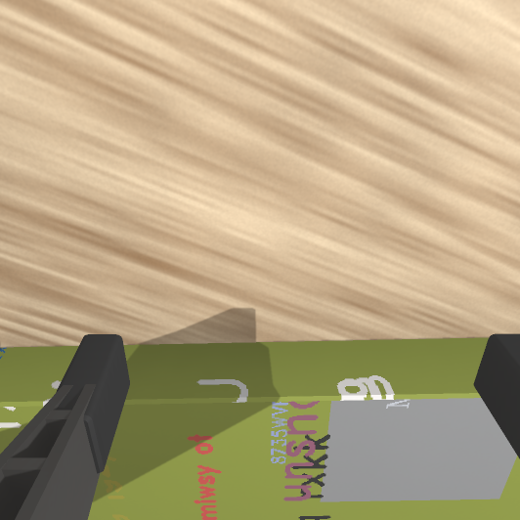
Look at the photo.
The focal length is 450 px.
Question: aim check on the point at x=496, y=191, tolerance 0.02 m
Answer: No

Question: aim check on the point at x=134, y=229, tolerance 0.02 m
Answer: No

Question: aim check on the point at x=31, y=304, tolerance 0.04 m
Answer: No

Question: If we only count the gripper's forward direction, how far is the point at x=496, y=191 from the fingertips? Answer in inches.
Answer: About 1.6 in, forward only.

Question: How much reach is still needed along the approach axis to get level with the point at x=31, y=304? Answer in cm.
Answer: Close to 3.7 cm.

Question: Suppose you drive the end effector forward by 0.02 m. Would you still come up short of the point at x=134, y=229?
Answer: Yes

